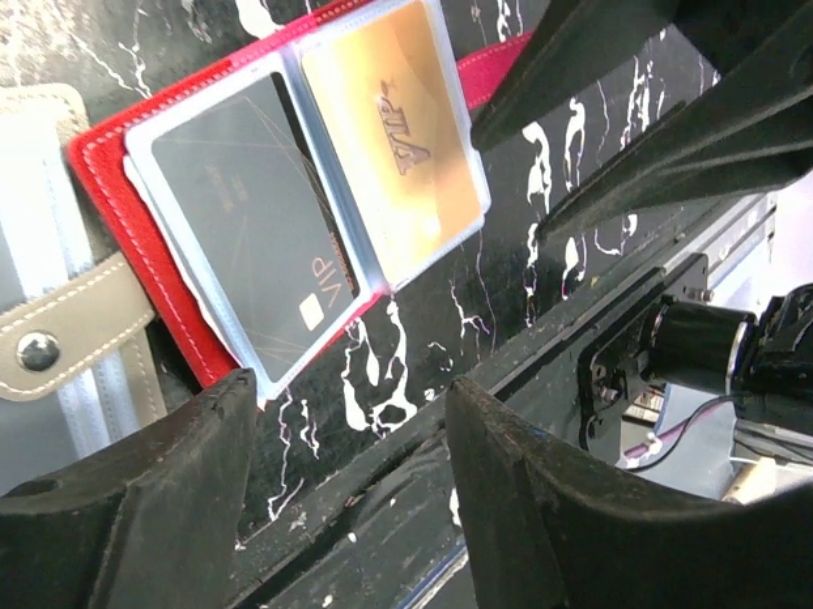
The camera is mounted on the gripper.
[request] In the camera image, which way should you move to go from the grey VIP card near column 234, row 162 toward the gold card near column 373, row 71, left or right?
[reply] right
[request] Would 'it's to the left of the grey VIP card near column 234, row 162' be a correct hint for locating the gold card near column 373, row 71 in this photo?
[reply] no
